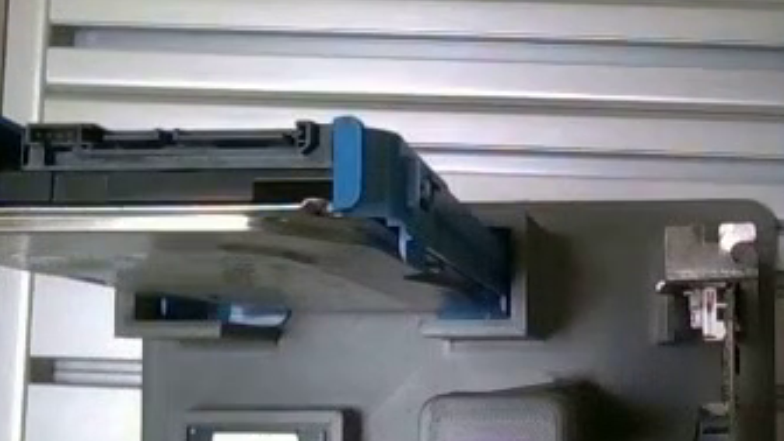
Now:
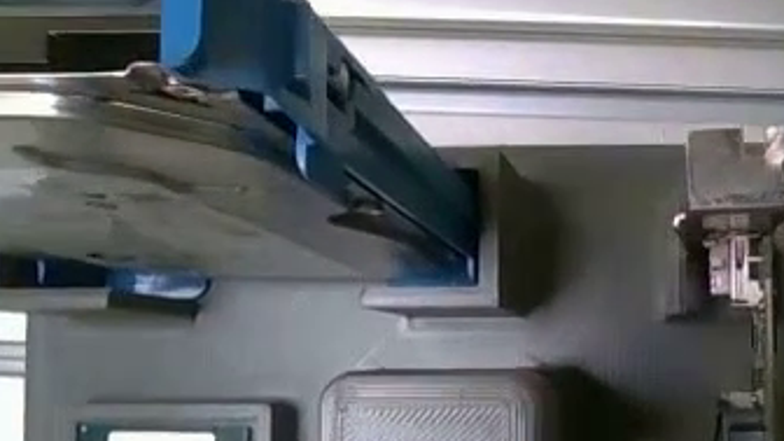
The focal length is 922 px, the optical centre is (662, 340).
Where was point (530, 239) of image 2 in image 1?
[549, 277]
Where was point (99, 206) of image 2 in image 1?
[242, 270]
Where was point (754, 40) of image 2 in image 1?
[731, 114]
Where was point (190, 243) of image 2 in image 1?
[293, 290]
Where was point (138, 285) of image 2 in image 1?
[233, 315]
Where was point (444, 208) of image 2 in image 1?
[485, 261]
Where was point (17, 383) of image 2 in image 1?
[134, 394]
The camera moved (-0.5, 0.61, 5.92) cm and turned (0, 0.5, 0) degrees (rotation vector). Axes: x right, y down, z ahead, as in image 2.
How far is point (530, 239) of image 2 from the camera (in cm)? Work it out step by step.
Match in image 1: (549, 277)
Lens distortion: small
With the camera's turn undone = (549, 277) rotated by (0, -0.5, 0) degrees = (541, 277)
Shift in y = 277 - 239 = 38 px
Pixels from centre = 277 - 340 = -63 px
Depth = (focal length × move down - pixels from centre × move ahead) / shift = (922 × 0.61 - (-63) × 5.92) / 38 = (562.42 - (-372.96)) / 38 = 935.38 / 38 = 24.6 cm
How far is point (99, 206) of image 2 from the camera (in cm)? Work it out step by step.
Match in image 1: (242, 270)
Lens distortion: too large to triangulate
Depth ≈ 15.6 cm
